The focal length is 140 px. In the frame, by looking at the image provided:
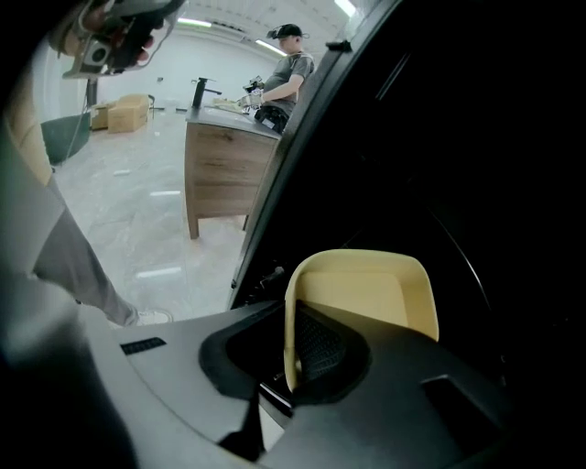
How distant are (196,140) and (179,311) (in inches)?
33.39

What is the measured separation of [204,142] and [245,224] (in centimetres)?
73.3

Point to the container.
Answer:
(365,293)

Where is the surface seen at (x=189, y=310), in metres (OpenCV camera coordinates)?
(-0.560, 0.429, 0.602)

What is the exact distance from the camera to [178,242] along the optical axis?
80.0 centimetres

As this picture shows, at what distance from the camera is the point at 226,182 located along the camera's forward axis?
0.695m

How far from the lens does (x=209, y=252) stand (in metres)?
0.877

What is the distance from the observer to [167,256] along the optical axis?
2.315ft

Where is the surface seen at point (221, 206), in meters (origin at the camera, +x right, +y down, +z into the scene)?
(-0.444, -0.163, 0.810)

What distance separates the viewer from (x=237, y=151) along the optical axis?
58.5 cm

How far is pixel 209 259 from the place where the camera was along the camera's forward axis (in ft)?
2.773

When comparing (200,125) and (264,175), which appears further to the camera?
(264,175)

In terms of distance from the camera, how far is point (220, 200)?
765mm

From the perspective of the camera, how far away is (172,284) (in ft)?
2.074

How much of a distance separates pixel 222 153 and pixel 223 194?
0.259 m

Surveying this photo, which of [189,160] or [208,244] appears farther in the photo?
[208,244]

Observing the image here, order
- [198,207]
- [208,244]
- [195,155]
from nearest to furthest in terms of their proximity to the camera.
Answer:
[195,155] < [198,207] < [208,244]

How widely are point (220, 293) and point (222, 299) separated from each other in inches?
1.70
